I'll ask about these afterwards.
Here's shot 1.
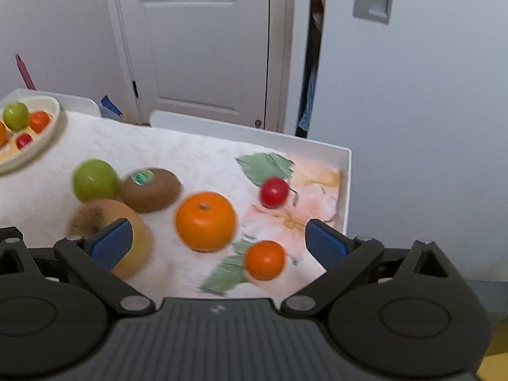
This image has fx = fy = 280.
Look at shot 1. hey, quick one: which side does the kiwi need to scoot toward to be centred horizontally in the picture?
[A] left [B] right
B
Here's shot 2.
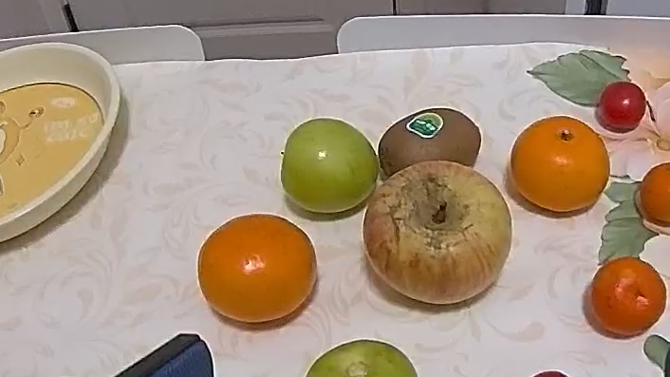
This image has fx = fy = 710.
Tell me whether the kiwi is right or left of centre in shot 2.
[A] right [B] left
A
